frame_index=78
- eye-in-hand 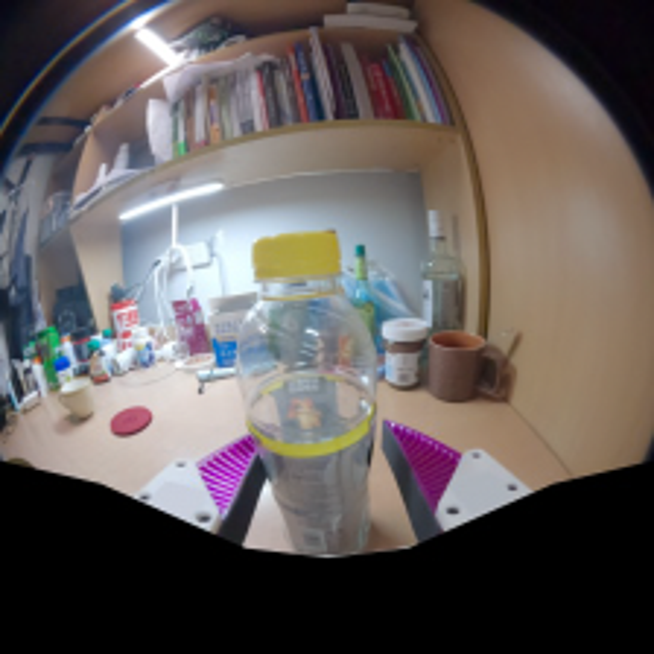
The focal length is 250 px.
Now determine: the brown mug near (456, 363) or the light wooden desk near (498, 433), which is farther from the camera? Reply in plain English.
When the brown mug near (456, 363) and the light wooden desk near (498, 433) are compared by camera distance, the farther is the brown mug.

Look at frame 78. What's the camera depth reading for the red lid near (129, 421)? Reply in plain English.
The camera sees the red lid near (129, 421) at a depth of 31cm.

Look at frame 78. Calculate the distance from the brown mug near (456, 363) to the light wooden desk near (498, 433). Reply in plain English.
From the brown mug near (456, 363) to the light wooden desk near (498, 433) it is 13cm.

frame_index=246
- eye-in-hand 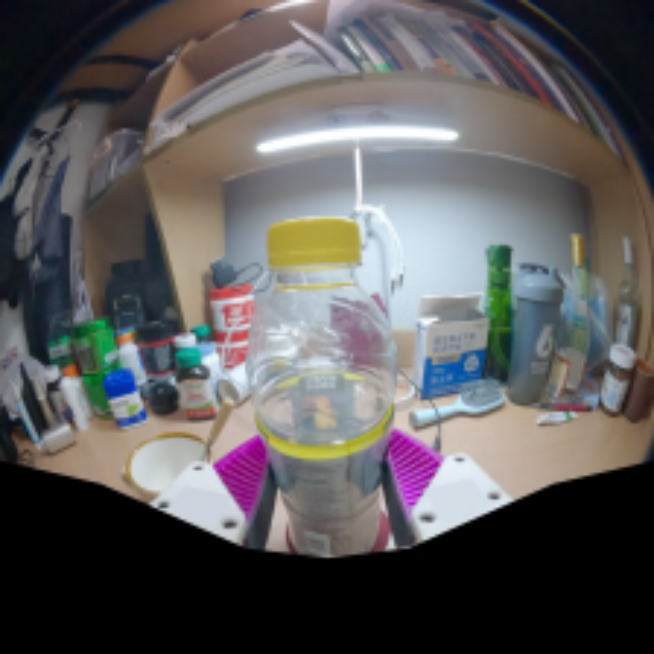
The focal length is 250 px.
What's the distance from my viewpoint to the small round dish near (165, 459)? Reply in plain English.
The distance between the lens and the small round dish near (165, 459) is 20cm.

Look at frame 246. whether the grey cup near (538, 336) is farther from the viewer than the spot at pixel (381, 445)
Yes.

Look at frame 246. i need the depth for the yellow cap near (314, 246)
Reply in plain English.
The picture puts the yellow cap near (314, 246) at a depth of 8cm.

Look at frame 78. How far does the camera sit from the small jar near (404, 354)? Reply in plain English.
The small jar near (404, 354) sits 41cm from the camera.

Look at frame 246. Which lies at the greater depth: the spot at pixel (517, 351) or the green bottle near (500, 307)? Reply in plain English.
Of the spot at pixel (517, 351) and the green bottle near (500, 307), the more distant from the viewpoint is the green bottle near (500, 307).

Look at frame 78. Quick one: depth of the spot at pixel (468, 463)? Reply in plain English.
The camera is separated from the spot at pixel (468, 463) by 8cm.

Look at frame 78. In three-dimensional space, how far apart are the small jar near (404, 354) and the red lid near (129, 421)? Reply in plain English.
The estimated distance from the red lid near (129, 421) to the small jar near (404, 354) is 49cm.

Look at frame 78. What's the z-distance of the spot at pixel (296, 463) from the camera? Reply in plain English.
The spot at pixel (296, 463) lies at roughly 10cm from the camera.

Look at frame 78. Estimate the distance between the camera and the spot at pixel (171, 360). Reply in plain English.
The distance from the camera to the spot at pixel (171, 360) comes out to 62cm.

